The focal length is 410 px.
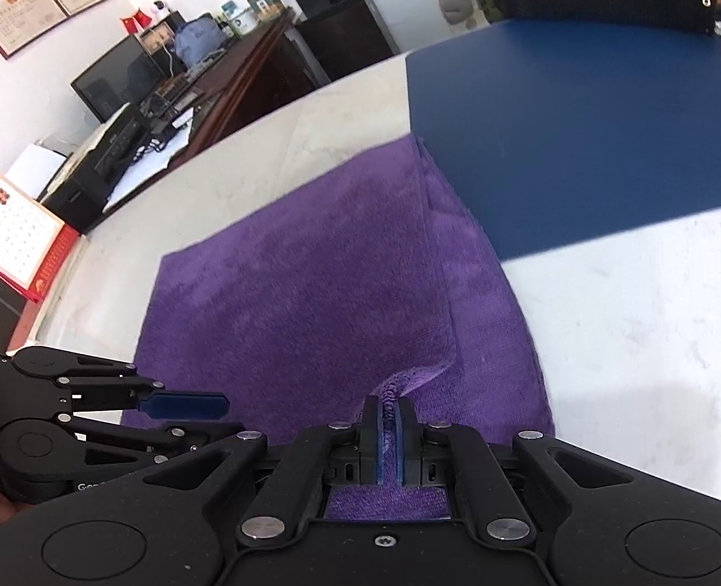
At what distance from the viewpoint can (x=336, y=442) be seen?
9.7 centimetres

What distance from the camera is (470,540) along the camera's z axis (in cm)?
5.4

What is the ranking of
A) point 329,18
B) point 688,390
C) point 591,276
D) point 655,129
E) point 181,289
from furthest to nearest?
1. point 329,18
2. point 181,289
3. point 655,129
4. point 591,276
5. point 688,390

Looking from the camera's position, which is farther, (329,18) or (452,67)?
(329,18)

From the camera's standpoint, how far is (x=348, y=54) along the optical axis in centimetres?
149.3

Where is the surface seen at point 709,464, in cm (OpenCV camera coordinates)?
(14.7, 7.1, 11.7)

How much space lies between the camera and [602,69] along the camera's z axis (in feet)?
0.927

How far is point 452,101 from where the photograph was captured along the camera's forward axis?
35.0 cm

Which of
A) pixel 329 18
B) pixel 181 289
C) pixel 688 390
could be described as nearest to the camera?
pixel 688 390

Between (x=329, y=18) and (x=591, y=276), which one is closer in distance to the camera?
(x=591, y=276)

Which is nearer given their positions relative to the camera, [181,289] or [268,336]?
[268,336]

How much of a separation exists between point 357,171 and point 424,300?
0.163 metres

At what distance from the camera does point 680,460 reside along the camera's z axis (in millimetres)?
126

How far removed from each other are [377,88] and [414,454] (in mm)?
448

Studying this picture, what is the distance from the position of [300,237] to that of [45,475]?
26.0 centimetres

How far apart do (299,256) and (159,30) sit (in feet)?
6.245

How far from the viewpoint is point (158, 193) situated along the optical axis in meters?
0.628

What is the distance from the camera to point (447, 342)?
8.43 inches

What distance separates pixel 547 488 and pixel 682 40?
0.454 m

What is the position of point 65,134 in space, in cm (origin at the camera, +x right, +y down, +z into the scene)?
(-103.7, -56.2, 110.1)

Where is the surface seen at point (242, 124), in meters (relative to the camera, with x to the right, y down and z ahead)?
(-0.330, -0.465, 1.049)

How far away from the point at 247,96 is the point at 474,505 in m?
1.223

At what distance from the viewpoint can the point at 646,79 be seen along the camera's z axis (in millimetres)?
251
